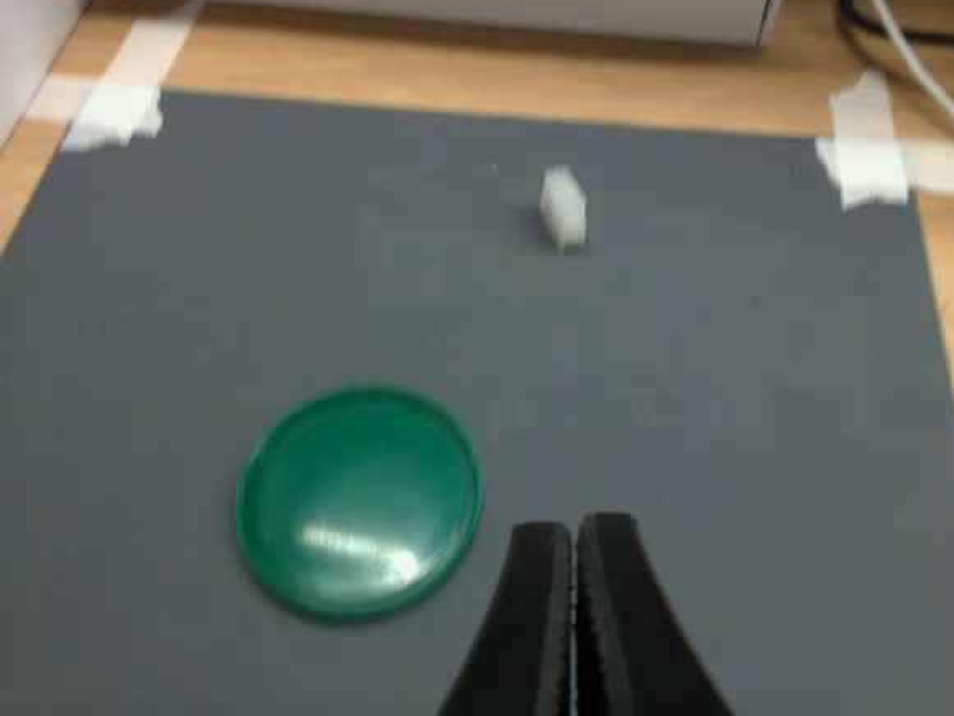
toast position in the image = not found
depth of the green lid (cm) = 35.8
